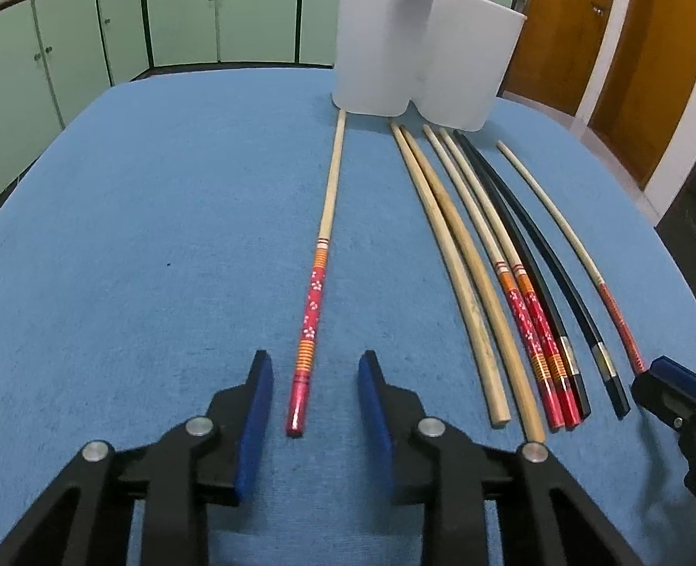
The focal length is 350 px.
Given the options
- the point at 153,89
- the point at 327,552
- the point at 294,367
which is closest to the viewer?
the point at 327,552

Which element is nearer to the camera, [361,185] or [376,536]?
[376,536]

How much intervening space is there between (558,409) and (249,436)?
4.80 inches

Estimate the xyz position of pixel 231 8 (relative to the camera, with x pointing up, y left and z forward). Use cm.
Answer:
(150.9, 59.7, 140.5)

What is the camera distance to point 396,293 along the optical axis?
0.154 meters

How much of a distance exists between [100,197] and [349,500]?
0.211 m

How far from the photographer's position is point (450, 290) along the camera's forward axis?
0.526ft

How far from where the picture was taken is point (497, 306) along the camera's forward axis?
0.150 m

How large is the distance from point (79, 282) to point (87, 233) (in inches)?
1.44

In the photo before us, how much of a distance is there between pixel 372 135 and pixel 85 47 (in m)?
1.744

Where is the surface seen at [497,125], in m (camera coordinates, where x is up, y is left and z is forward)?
(0.158, -0.155, 0.307)

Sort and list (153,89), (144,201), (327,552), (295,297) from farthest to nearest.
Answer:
(153,89) → (144,201) → (295,297) → (327,552)

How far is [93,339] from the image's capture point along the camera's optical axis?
11.8cm

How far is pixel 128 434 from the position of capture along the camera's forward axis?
0.323 ft

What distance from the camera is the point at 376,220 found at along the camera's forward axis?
0.184m

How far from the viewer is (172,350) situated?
0.402 ft

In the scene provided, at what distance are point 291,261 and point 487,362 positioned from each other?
96mm

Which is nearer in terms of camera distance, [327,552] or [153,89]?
[327,552]

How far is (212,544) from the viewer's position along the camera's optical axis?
0.267 feet

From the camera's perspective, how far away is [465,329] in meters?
0.147

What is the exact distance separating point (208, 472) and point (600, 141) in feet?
9.667

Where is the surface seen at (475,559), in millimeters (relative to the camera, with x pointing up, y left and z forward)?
(-45, -22, 41)
